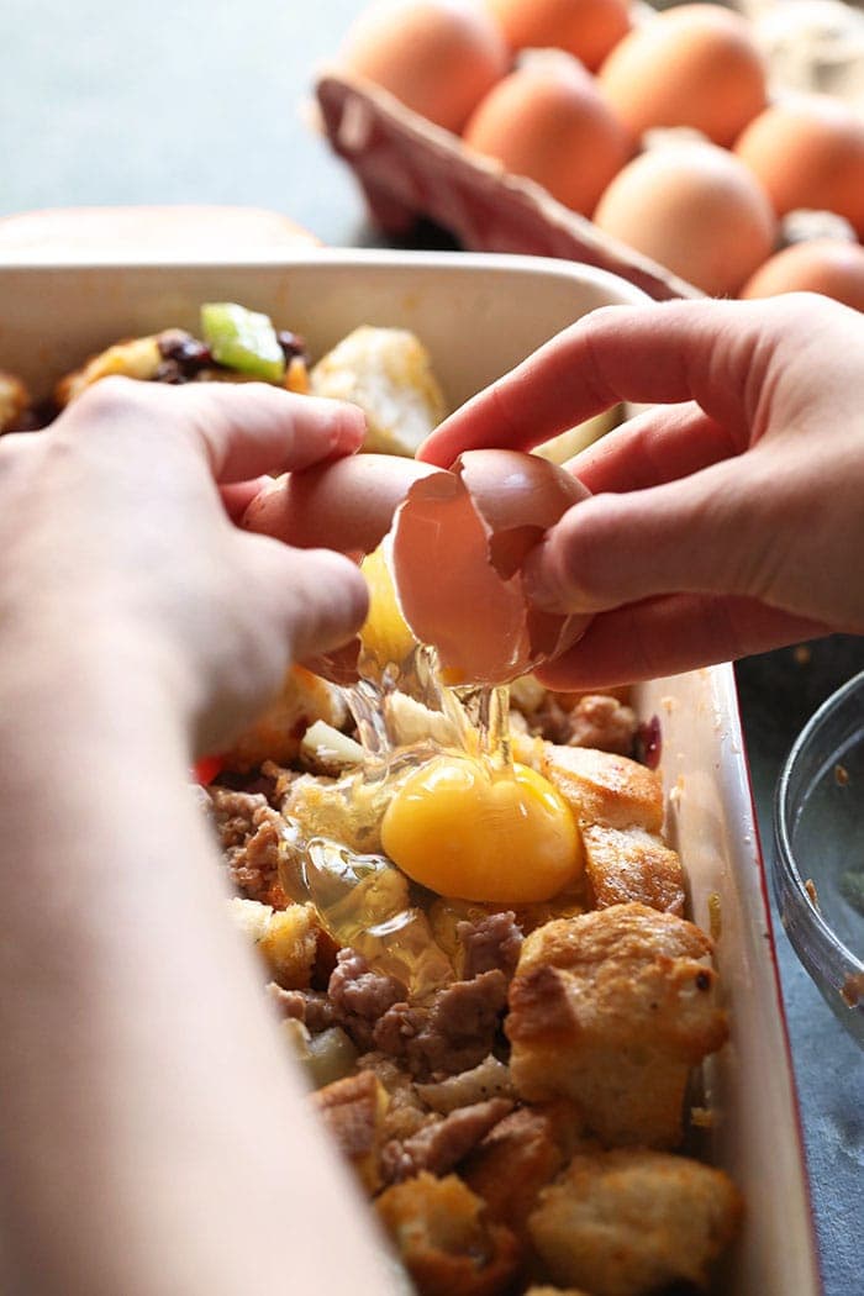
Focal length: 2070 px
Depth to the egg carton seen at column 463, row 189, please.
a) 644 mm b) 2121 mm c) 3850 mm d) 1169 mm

a

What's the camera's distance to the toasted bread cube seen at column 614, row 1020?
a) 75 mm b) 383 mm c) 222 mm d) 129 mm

b

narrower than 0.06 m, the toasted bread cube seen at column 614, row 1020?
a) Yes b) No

a

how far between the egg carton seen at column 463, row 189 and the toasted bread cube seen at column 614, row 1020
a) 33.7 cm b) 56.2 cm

a

